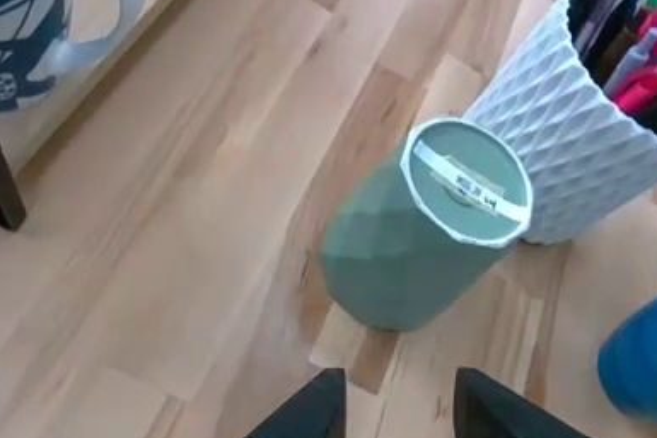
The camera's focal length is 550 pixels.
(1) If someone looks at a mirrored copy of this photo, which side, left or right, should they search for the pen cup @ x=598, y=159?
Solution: left
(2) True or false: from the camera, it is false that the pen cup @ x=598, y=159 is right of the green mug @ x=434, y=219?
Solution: false
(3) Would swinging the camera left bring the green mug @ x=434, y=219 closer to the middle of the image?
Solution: no
